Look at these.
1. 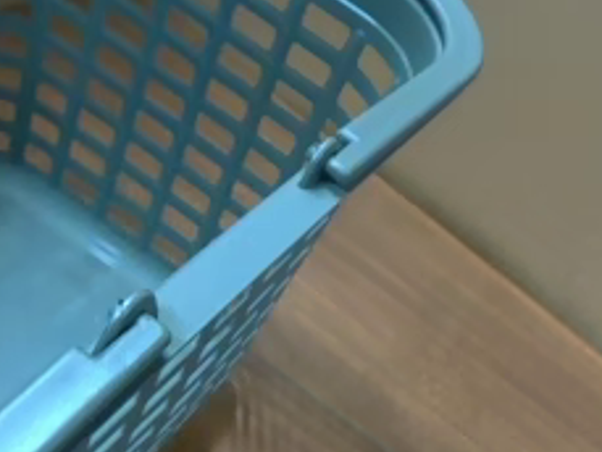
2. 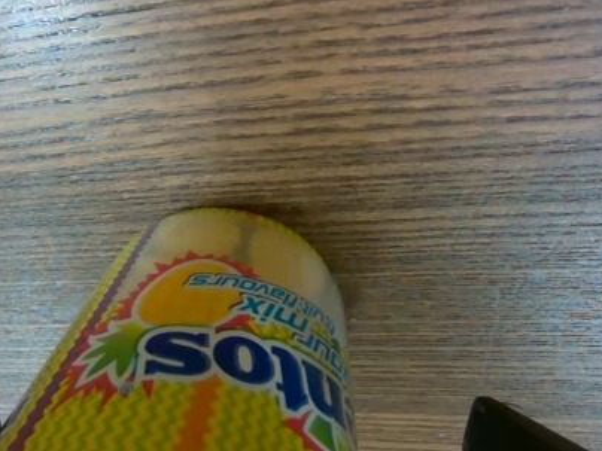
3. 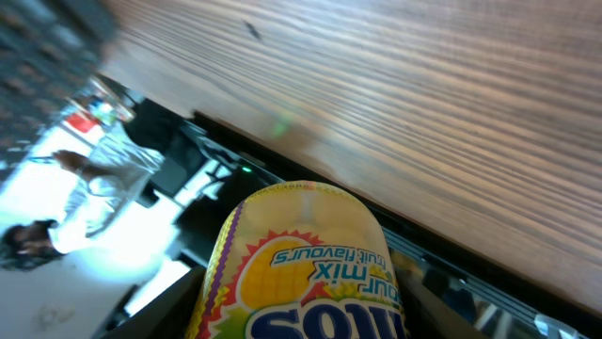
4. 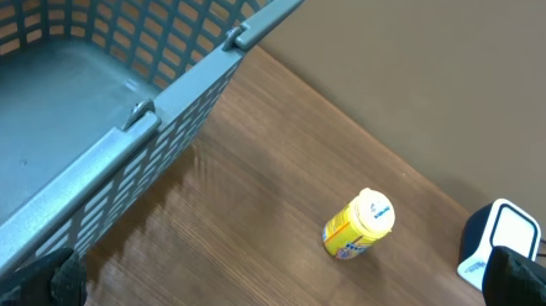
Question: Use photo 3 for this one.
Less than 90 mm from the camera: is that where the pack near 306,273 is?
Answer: yes

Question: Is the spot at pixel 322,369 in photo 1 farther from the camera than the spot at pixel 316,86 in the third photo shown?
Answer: yes

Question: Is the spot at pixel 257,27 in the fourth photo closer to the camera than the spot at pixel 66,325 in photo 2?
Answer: no

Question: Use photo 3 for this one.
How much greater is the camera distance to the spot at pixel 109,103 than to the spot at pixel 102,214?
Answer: about 358 mm

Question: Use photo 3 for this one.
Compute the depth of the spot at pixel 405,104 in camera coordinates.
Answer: about 169 mm

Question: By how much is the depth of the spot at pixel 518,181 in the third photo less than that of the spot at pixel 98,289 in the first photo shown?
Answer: 383 mm

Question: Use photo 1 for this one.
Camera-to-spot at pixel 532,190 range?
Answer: about 697 mm

